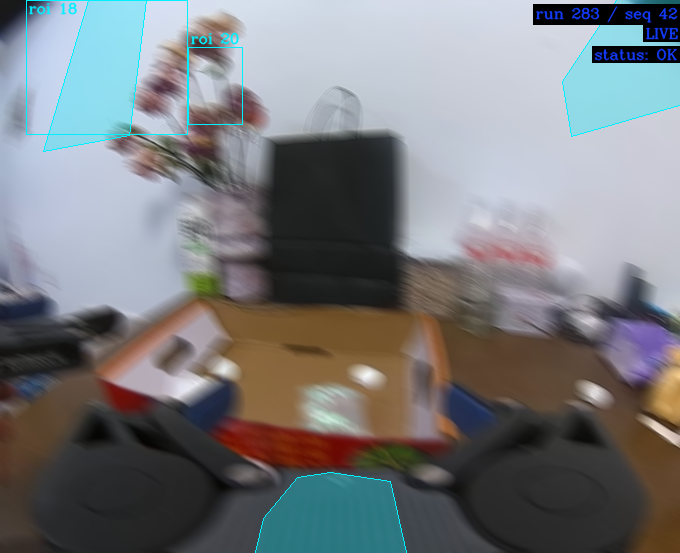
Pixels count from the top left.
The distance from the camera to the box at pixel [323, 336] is 44 centimetres.
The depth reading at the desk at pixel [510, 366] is 41 centimetres.
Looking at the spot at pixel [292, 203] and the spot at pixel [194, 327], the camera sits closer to the spot at pixel [194, 327].
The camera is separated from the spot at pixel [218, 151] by 50 centimetres.
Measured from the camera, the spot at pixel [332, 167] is 52 centimetres away.
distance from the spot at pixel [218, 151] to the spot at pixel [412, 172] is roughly 38 centimetres
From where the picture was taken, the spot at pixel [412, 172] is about 59 centimetres away.
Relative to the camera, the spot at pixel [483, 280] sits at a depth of 52 centimetres.
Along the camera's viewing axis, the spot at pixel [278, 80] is 57 centimetres out.
